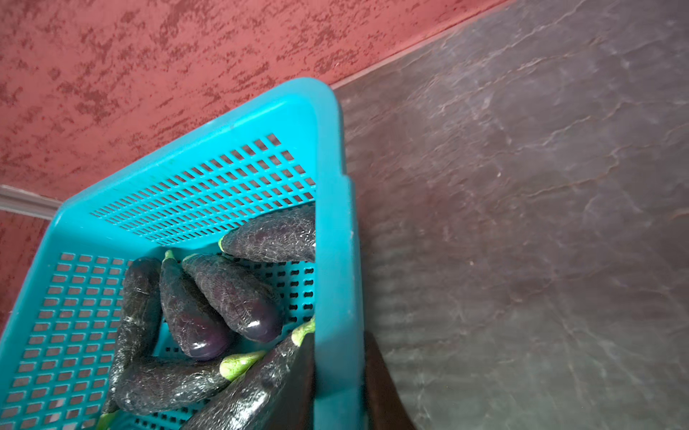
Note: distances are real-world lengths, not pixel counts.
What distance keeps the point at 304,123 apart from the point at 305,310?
13.1 centimetres

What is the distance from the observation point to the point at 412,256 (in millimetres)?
179

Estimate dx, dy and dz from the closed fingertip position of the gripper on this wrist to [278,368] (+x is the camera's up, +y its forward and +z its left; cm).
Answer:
(-5.0, 6.9, 4.2)

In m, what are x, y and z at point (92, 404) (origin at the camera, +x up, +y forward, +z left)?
(-0.179, 0.239, 0.245)

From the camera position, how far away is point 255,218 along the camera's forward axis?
214 mm

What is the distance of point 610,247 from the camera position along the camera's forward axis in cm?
13.4

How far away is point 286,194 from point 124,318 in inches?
8.87

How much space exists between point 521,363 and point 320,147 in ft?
0.515

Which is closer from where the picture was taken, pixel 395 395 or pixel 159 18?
pixel 395 395

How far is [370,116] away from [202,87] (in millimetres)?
218

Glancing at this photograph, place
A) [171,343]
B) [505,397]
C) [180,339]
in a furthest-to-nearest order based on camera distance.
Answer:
[171,343] → [180,339] → [505,397]

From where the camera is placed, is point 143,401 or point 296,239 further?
point 143,401

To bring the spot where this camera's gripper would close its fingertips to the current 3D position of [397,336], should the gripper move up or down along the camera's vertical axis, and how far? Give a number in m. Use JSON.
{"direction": "down", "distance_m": 0.030}

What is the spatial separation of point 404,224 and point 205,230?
0.201 metres

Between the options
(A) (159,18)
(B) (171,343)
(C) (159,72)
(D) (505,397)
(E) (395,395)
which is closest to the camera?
(E) (395,395)

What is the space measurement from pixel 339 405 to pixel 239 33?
0.979ft

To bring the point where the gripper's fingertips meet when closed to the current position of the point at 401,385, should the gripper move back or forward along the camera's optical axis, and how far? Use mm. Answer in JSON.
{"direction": "forward", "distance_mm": 62}

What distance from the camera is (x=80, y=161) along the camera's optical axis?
1.412ft

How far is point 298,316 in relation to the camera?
0.191m

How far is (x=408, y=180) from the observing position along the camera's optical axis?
0.653ft

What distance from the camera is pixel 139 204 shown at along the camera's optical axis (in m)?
0.219

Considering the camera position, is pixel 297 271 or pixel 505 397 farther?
pixel 297 271

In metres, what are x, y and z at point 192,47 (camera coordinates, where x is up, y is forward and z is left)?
(0.160, 0.254, 0.156)

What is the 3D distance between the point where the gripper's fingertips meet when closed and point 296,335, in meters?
0.086

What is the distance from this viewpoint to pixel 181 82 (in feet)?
0.963

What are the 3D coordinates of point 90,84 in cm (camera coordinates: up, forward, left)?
(14.1, 28.9, 30.0)

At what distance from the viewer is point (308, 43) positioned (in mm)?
256
